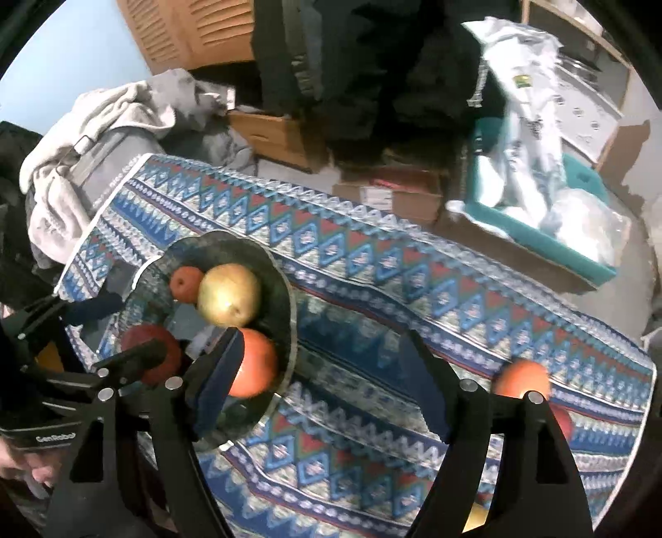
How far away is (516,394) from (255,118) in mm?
905

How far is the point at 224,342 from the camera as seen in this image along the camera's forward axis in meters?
0.098

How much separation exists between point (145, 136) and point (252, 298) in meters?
0.507

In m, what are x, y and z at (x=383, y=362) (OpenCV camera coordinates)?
(0.058, 0.087, 0.217)

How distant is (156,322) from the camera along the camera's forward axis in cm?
29.2

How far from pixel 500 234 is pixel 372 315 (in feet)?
0.855

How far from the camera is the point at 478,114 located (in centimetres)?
34.1

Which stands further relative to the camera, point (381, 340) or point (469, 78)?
point (469, 78)

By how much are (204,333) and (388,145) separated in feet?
2.271

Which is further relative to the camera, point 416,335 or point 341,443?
point 341,443

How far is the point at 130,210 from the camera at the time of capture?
37.8cm

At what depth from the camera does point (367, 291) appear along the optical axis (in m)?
0.238

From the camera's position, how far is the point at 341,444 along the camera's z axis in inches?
7.44

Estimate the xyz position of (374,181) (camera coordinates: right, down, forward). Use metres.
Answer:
(0.144, -0.232, 0.646)

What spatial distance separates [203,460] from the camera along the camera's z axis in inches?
7.74

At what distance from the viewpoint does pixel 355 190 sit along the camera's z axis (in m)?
0.605

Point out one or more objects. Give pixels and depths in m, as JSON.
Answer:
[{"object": "pear", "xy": [229, 294], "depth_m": 0.224}, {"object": "bowl", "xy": [285, 289], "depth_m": 0.225}, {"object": "cloth-covered table", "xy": [413, 289], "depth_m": 0.239}]

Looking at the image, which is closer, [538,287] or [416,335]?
[416,335]
